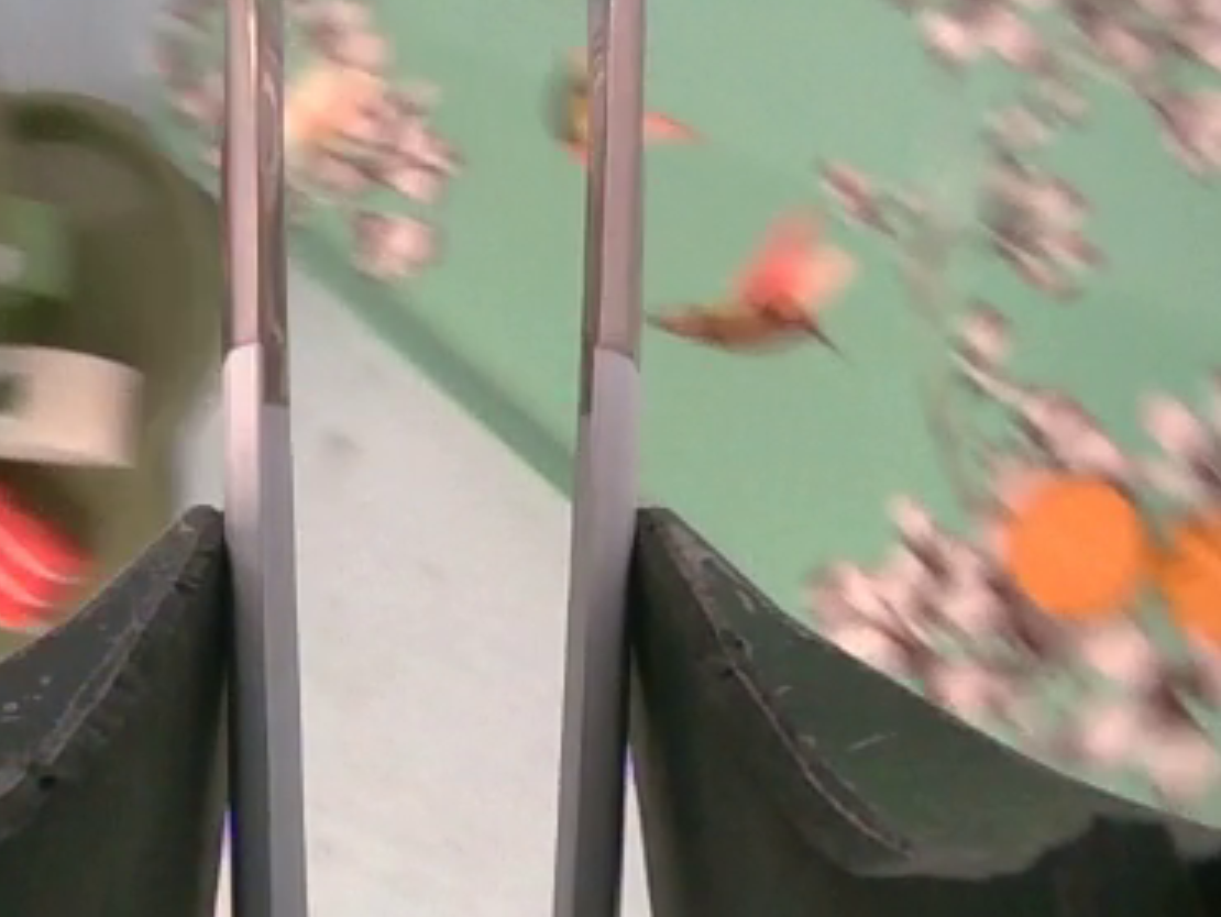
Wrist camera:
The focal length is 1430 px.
- how wide the round orange pastry at (1077, 542) is?
- To grasp the round orange pastry at (1077, 542), the gripper must open about 4.2cm.
